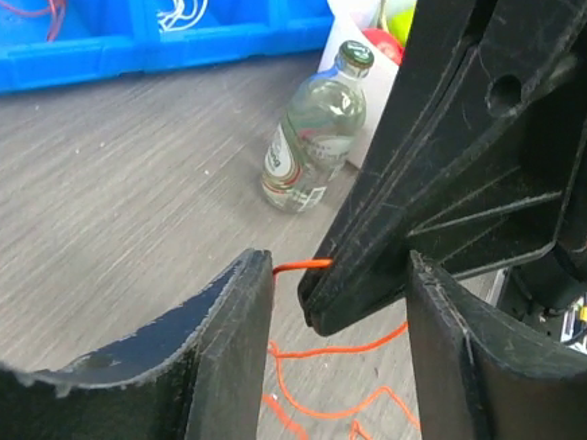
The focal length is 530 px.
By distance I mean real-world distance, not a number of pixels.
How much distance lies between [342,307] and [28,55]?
39.8cm

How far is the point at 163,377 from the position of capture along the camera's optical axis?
6.6 cm

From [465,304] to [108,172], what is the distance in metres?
0.405

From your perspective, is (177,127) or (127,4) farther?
(177,127)

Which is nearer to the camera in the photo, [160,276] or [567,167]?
[567,167]

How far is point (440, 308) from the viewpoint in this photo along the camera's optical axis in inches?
3.84

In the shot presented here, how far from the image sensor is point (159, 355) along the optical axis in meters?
0.079

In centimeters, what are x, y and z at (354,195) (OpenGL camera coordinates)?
(1.7, 0.7, -14.3)

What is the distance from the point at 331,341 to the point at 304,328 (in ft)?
0.078

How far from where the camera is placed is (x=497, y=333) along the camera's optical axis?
8.5 cm

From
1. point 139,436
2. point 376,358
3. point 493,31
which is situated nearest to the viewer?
point 139,436

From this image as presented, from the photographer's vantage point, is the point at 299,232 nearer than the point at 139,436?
No

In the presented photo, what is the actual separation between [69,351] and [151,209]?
131 mm

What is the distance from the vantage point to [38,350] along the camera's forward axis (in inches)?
14.01

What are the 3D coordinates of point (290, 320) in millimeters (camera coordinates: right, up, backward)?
(-2, -80, -425)

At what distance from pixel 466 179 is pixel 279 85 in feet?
1.603

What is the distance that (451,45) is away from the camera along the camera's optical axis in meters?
0.126

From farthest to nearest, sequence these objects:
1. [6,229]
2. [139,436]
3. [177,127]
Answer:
[177,127], [6,229], [139,436]

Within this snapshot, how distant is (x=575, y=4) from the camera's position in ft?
0.329

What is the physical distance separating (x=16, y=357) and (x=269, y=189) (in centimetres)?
22.9

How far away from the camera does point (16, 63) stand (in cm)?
43.5

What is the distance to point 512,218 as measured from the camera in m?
0.160

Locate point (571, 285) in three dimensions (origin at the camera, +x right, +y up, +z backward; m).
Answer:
(0.261, -0.063, -0.473)
